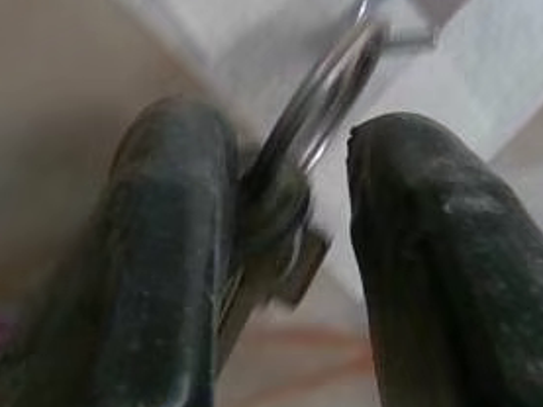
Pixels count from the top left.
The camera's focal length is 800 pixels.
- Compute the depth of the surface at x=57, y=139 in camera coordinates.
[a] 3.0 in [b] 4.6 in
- b
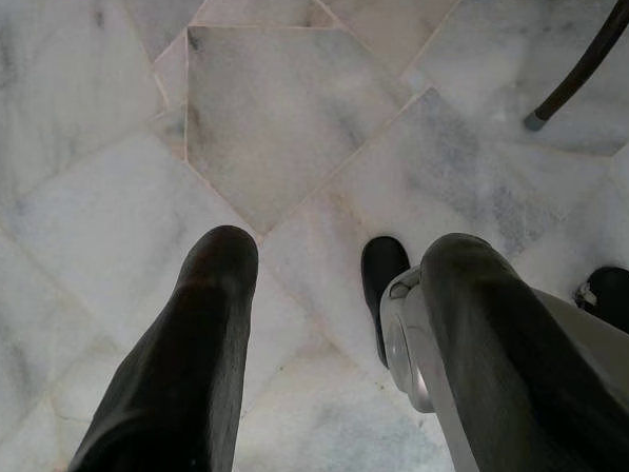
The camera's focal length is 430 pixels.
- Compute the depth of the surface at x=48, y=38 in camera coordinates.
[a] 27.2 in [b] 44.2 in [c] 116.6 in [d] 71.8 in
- a
